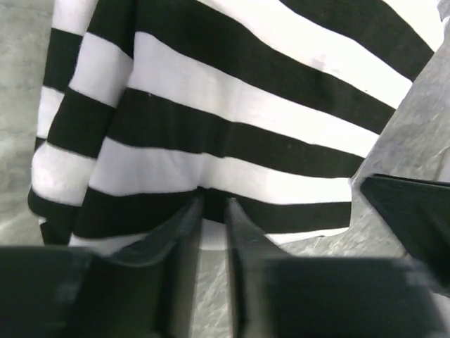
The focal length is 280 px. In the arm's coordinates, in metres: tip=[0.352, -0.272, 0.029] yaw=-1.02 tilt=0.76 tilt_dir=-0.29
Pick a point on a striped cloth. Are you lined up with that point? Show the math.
Striped cloth: at (260, 102)
Going straight down, the gripper lands at: (213, 203)
Error right in the picture ≈ 0.029 m
Error up in the picture ≈ 0.051 m
Picture right, in the arm's axes = (cos(yaw), sin(yaw)) = (cos(-1.02), sin(-1.02)) = (0.523, -0.852)
Picture up, in the arm's axes = (-sin(yaw), cos(yaw)) = (0.852, 0.523)
Move = error right × picture right + error up × picture up = 0.029 × (0.523, -0.852) + 0.051 × (0.852, 0.523) = (0.059, 0.002) m
New position = tip + move = (0.352, -0.272) + (0.059, 0.002) = (0.411, -0.270) m
Length of the move = √(0.059² + 0.002²) = 0.059 m
Lined up (within 0.02 m)? 0.059 ≥ 0.02, so no
